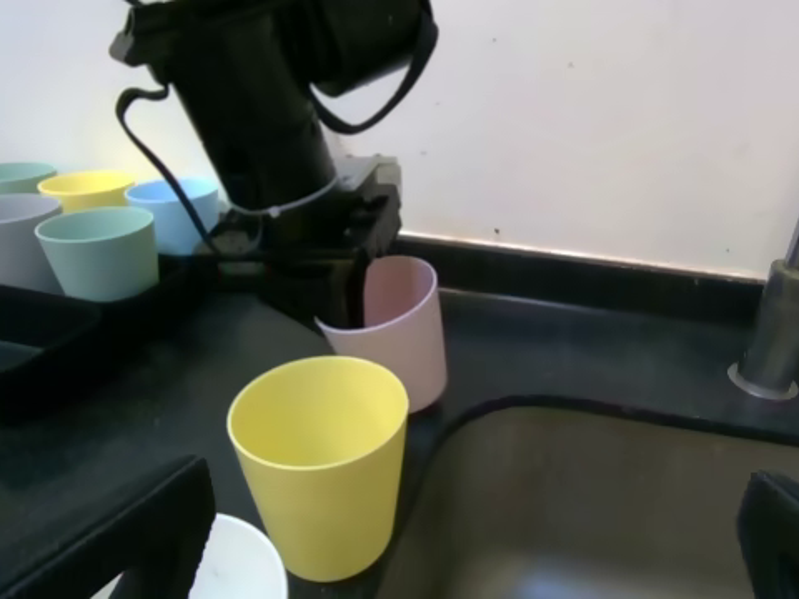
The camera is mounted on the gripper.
my fingertips and the yellow cup at (315, 423): how far apart (centimetres)? No need to be exact. Answer: 19 centimetres.
Give the horizontal offset in the image from the fingertips to the faucet. (in centimetres) No need to be exact. Answer: 20 centimetres right, approximately.
my fingertips and the pink cup at (397, 341): how far apart (centimetres)? No need to be exact. Answer: 21 centimetres in a straight line.
